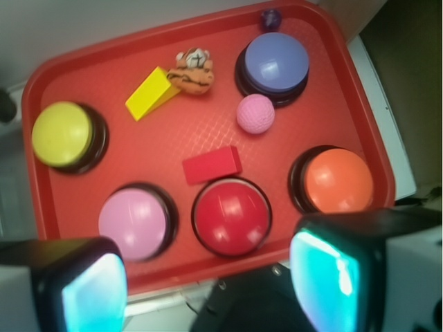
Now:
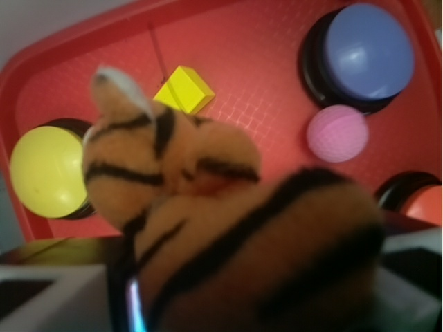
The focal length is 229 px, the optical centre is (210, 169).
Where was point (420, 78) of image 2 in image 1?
[325, 82]
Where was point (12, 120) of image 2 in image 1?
[38, 103]
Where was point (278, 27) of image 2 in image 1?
[222, 52]
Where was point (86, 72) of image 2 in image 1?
[95, 76]
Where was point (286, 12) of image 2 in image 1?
[228, 43]
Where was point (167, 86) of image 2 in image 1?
[146, 82]
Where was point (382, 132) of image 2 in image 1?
[295, 118]
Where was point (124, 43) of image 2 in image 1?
[122, 59]
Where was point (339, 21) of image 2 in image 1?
[253, 44]
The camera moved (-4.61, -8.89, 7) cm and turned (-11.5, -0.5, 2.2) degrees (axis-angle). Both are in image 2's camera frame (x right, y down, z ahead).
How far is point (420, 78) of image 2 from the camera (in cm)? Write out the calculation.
Same point in image 1: (325, 82)
Lens distortion: too large to triangulate
Estimated depth ≈ 18.5 cm
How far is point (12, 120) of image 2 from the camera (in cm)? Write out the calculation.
Same point in image 1: (38, 103)
Lens distortion: too large to triangulate
Estimated depth ≈ 20.0 cm
